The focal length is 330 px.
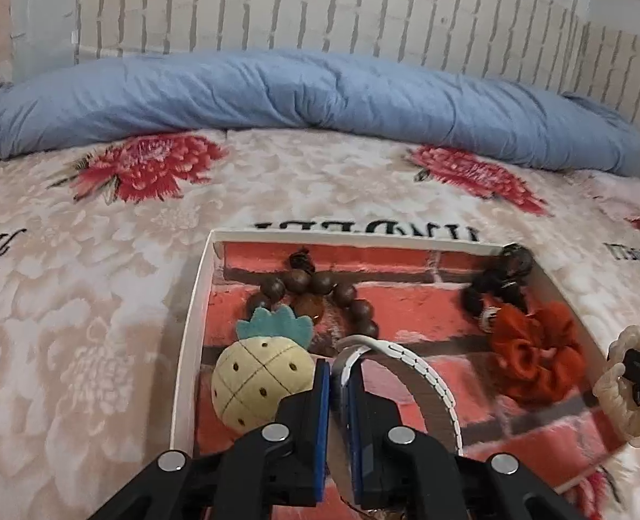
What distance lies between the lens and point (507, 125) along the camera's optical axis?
0.639 metres

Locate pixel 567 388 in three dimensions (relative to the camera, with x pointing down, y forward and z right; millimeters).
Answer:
(95, 189, 189)

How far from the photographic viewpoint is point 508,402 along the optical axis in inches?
7.94

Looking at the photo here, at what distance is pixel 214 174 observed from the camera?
0.439 metres

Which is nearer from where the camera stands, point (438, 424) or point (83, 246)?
point (438, 424)

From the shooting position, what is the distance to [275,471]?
0.062 meters

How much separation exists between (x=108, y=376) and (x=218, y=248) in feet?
0.461

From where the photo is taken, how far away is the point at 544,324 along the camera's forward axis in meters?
0.224

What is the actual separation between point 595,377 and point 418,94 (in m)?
0.622

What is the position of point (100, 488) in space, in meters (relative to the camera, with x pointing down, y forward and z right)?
(0.122, 0.122, -0.126)

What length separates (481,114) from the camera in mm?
635

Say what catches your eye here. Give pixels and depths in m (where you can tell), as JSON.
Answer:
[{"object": "pineapple clip", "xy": [259, 375], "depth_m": 0.158}, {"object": "shallow white tray", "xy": [187, 333], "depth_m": 0.184}, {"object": "orange scrunchie", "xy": [537, 354], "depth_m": 0.200}, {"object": "watch", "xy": [424, 375], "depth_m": 0.114}, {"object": "wooden bead bracelet", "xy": [322, 294]}, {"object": "rolled blue quilt", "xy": [283, 101], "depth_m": 0.576}]

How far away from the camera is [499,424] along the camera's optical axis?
0.613 ft

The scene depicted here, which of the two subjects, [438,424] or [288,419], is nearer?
[288,419]

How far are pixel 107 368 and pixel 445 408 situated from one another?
207 millimetres

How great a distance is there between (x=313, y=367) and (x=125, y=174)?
414 millimetres

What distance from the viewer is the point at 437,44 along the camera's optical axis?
35.08 inches

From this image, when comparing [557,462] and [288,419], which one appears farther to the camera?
[557,462]
